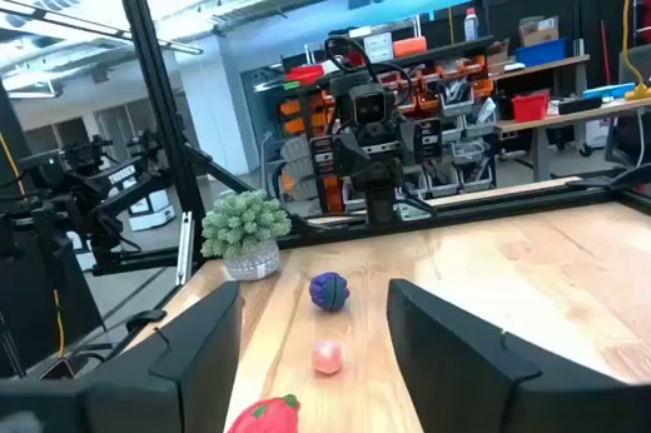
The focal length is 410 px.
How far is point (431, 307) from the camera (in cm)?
8.6
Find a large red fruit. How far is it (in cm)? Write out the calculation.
Location: (263, 431)
Opposite edges: (234, 422), (297, 422)
Size in pixels = 297 - 234 = 63 px
True size ≈ 4.7 cm
Distance = focal length × true size / size in pixels = 410 × 4.7 / 63 = 30.6 cm
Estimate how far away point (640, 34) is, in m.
3.603
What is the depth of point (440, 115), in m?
2.186
